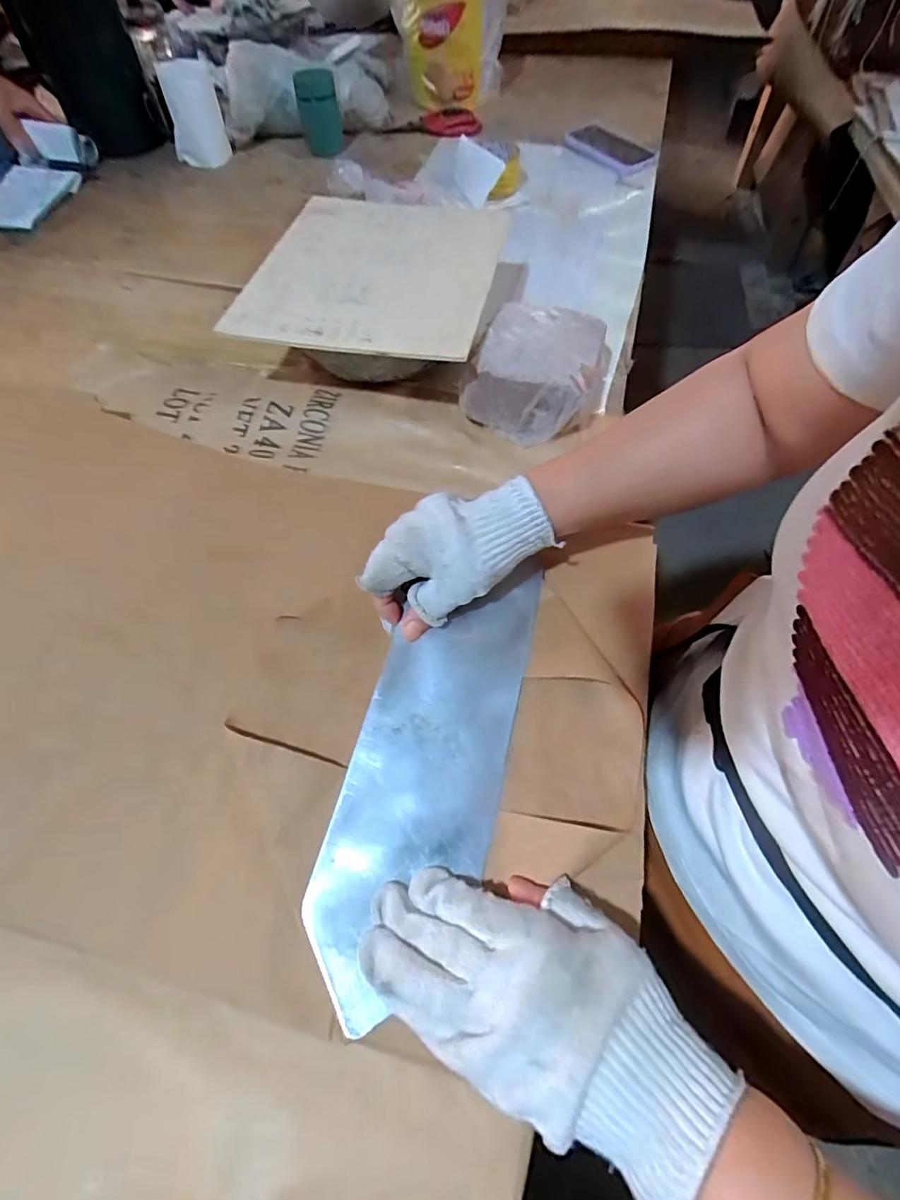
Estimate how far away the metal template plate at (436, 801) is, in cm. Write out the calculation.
Endpoints: (518, 571), (357, 1040)
Physical size ≈ 32.5 cm
Size in pixels = √((518 - 357)² + (1040 - 571)²) = 496 px
Focal length ≈ 530 px
Distance from the camera = focal length × physical size / size in pixels = 530 × 32.5 / 496 = 34.7 cm
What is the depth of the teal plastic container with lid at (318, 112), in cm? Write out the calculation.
Endpoints: (310, 67), (328, 158)
Physical size ≈ 16.1 cm
Size in pixels = √((328 - 310)² + (158 - 67)²) = 93 px
Distance from the camera = focal length × physical size / size in pixels = 530 × 16.1 / 93 = 91.8 cm
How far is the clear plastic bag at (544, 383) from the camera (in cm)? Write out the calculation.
Endpoints: (566, 309), (515, 442)
Physical size ≈ 14.3 cm
Size in pixels = √((566 - 515)² + (442 - 309)²) = 142 px
Distance from the camera = focal length × physical size / size in pixels = 530 × 14.3 / 142 = 53.4 cm
